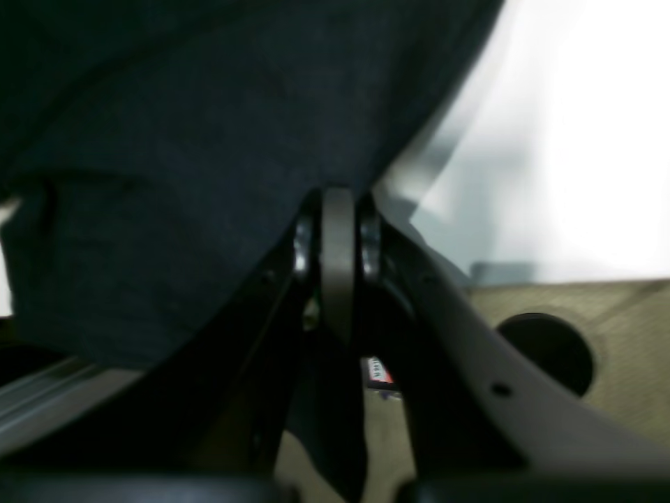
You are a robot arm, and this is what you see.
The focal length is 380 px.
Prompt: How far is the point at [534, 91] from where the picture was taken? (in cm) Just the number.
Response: 9.9

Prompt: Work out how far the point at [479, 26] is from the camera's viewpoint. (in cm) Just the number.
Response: 9.9

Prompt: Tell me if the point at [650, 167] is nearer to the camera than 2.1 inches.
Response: Nope.

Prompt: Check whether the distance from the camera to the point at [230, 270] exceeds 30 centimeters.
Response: Nope.

